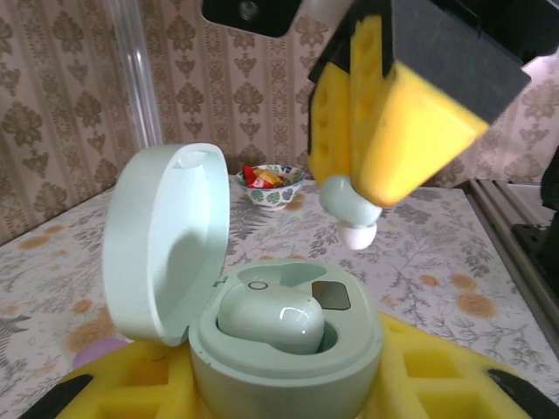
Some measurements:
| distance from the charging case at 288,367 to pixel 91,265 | 47.8 centimetres. |
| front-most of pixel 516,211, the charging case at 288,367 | The charging case at 288,367. |
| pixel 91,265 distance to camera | 45.3 centimetres. |
